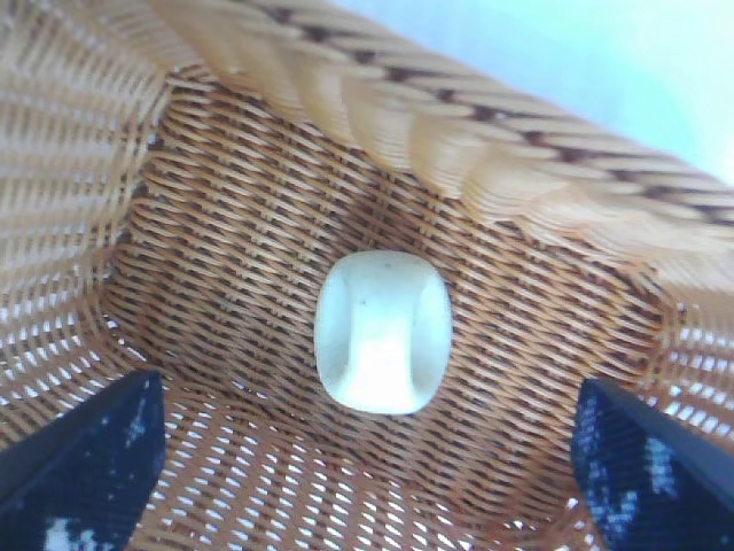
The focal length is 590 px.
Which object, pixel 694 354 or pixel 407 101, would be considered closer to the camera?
pixel 407 101

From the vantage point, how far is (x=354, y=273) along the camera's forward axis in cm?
20.8

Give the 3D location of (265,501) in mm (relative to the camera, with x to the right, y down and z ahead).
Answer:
(-39, 90, 225)

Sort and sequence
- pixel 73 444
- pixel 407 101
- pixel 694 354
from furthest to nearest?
pixel 694 354 > pixel 407 101 > pixel 73 444

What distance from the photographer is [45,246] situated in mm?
214

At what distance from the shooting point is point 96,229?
232mm

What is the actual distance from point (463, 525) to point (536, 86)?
0.595ft

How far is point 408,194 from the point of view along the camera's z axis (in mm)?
224

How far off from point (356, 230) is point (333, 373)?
0.057 m

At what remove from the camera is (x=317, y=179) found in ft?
0.749

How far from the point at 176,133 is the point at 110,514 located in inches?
6.38

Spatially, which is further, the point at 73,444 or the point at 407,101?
the point at 407,101

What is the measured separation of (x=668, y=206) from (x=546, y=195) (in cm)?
3.5

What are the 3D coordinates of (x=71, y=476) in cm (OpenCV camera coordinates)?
(-4.3, 3.1, 8.6)

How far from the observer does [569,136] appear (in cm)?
14.5

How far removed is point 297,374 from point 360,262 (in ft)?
0.211

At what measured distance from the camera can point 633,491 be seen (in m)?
0.099

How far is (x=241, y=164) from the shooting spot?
0.227 meters

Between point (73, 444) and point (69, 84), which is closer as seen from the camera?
point (73, 444)

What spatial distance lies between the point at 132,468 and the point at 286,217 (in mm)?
138

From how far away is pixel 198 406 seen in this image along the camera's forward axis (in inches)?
9.64

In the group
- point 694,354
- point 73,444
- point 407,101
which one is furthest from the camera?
point 694,354

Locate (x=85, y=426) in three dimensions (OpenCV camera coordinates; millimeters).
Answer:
(-44, 25, 92)
